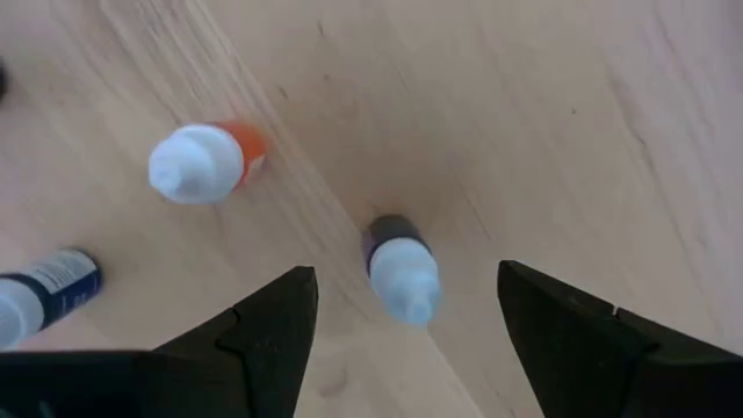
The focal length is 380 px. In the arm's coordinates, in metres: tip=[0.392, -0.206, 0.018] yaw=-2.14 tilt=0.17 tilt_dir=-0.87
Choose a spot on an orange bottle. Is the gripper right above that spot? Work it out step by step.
Orange bottle: pixel (204, 163)
Going straight down, the gripper lands at: (409, 274)
Offset right in the picture ≈ -0.047 m
Offset up in the picture ≈ 0.034 m
Picture right, in the arm's axes = (cos(yaw), sin(yaw)) = (cos(-2.14), sin(-2.14)) = (-0.539, -0.842)
Picture up, in the arm's axes = (-sin(yaw), cos(yaw)) = (0.842, -0.539)
Move = offset right × picture right + offset up × picture up = -0.047 × (-0.539, -0.842) + 0.034 × (0.842, -0.539) = (0.054, 0.021) m
New position = tip + move = (0.392, -0.206) + (0.054, 0.021) = (0.446, -0.185) m
Length of the move = √(0.054² + 0.021²) = 0.058 m
Lined up (within 0.02 m)? 0.058 ≥ 0.02, so no
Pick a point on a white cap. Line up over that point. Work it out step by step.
White cap: pixel (399, 269)
Going straight down, the gripper lands at: (409, 274)
Offset right in the picture ≈ -0.005 m
Offset up in the picture ≈ 0.008 m
Picture right, in the arm's axes = (cos(yaw), sin(yaw)) = (cos(-2.14), sin(-2.14)) = (-0.539, -0.842)
Picture up, in the arm's axes = (-sin(yaw), cos(yaw)) = (0.842, -0.539)
Move = offset right × picture right + offset up × picture up = -0.005 × (-0.539, -0.842) + 0.008 × (0.842, -0.539) = (0.009, 0.000) m
New position = tip + move = (0.392, -0.206) + (0.009, 0.000) = (0.401, -0.206) m
Length of the move = √(0.009² + 0.000²) = 0.009 m
Lined up before the move (within 0.02 m)? 0.009 < 0.02, so yes
